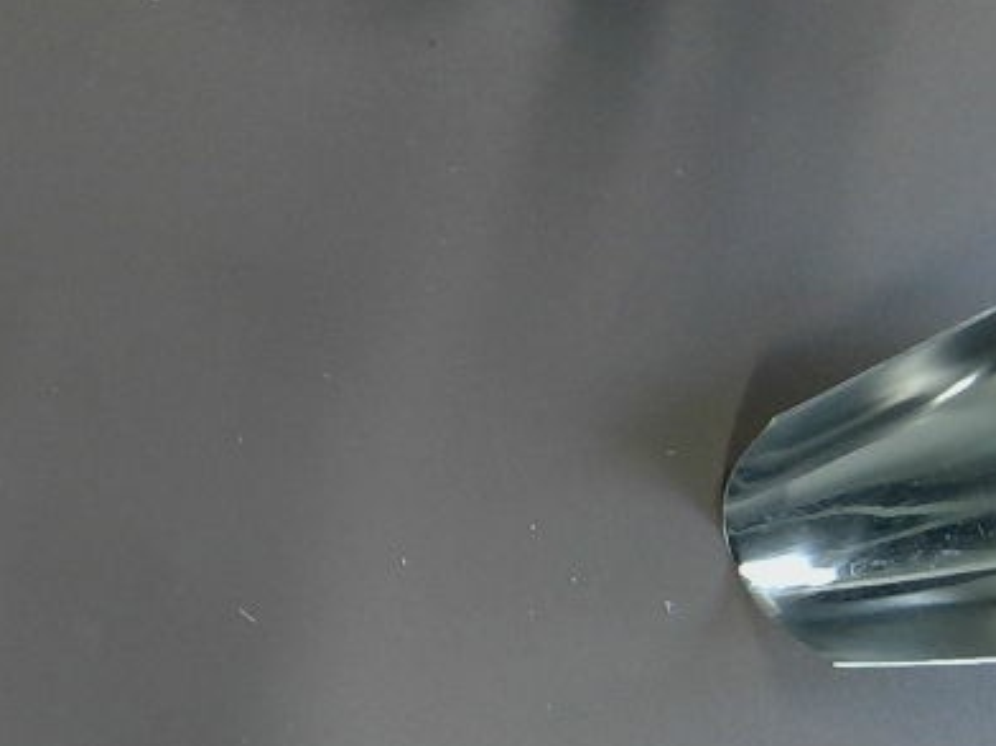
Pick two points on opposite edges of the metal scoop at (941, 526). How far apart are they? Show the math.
Real span: about 9.0 cm
Opposite edges: (941, 332), (941, 665)
Span in the image = 665 - 332 = 333 px
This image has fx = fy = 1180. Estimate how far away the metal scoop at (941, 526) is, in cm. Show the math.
Depth = focal length * real span / span in the image = 1180 * 9.0 / 333 = 31.9 cm
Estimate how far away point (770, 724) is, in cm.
33.3
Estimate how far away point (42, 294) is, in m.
0.333
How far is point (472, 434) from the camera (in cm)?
33.2
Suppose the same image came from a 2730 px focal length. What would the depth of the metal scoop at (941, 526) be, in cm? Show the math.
Depth = focal length * real span / span in the image = 2730 * 9.0 / 333 = 73.8 cm
